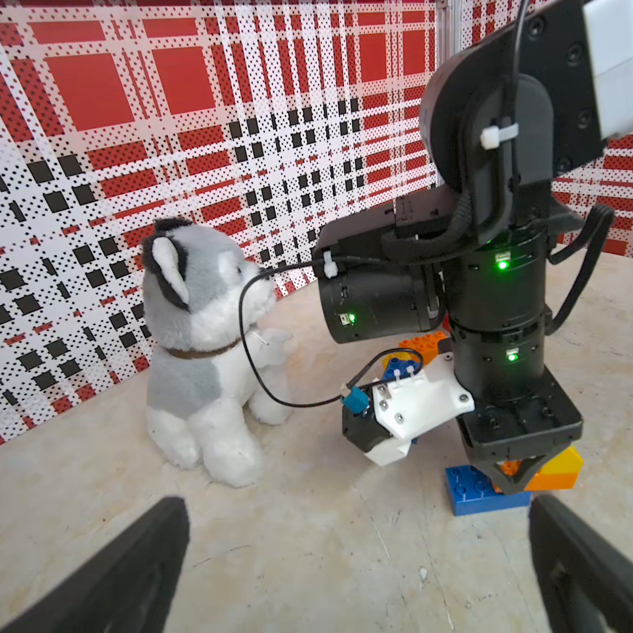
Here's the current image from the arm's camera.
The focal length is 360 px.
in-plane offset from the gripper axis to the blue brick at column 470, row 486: Right: 9.9 centimetres, down: 17.2 centimetres
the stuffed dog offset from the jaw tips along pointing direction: 20.5 centimetres
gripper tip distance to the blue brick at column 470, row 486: 24.5 centimetres
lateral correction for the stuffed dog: Left
